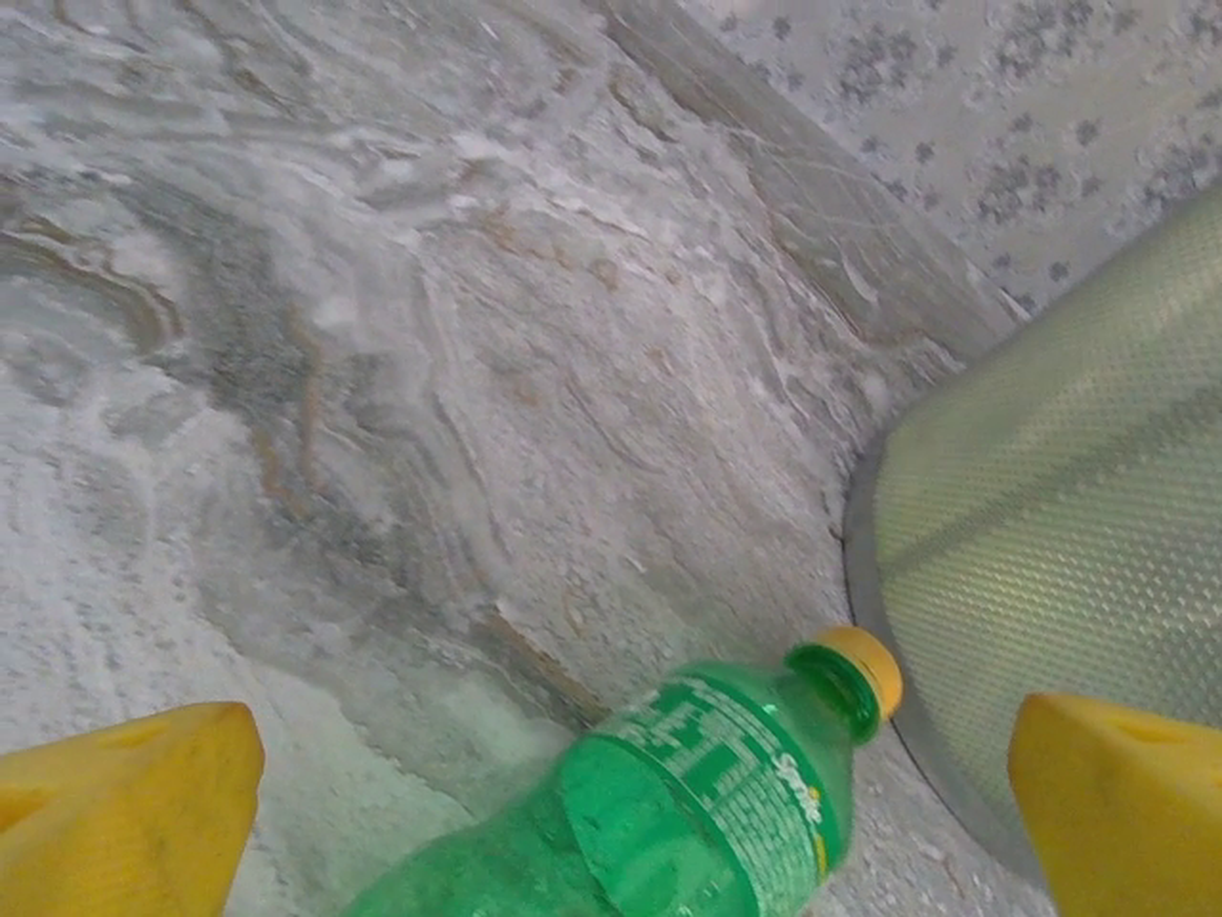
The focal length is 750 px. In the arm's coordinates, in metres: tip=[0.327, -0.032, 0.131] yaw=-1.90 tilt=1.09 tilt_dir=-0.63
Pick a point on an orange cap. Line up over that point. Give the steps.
Orange cap: at (854, 644)
Going straight down, the gripper lands at: (397, 829)
Gap right in the picture ≈ 0.112 m
Gap up in the picture ≈ 0.051 m
Picture right, in the arm's axes = (cos(yaw), sin(yaw)) = (cos(-1.90), sin(-1.90)) = (-0.323, -0.946)
Picture up, in the arm's axes = (-sin(yaw), cos(yaw)) = (0.946, -0.323)
Move = gap right × picture right + gap up × picture up = 0.112 × (-0.323, -0.946) + 0.051 × (0.946, -0.323) = (0.012, -0.122) m
Goal = tip + move = (0.327, -0.032) + (0.012, -0.122) = (0.339, -0.154) m
Length of the move = √(0.012² + (-0.122)²) = 0.123 m
Lined up before the move (within 0.02 m)? 0.123 ≥ 0.02, so no
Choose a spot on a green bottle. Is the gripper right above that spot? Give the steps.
Green bottle: at (701, 803)
Going straight down, the gripper lands at: (397, 829)
Gap right in the picture ≈ 0.047 m
Gap up in the picture ≈ 0.002 m
Picture right, in the arm's axes = (cos(yaw), sin(yaw)) = (cos(-1.90), sin(-1.90)) = (-0.323, -0.946)
Picture up, in the arm's axes = (-sin(yaw), cos(yaw)) = (0.946, -0.323)
Move = gap right × picture right + gap up × picture up = 0.047 × (-0.323, -0.946) + 0.002 × (0.946, -0.323) = (-0.013, -0.045) m
Goal = tip + move = (0.327, -0.032) + (-0.013, -0.045) = (0.314, -0.077) m
Length of the move = √((-0.013)² + (-0.045)²) = 0.047 m
Lined up (within 0.02 m)? 0.047 ≥ 0.02, so no
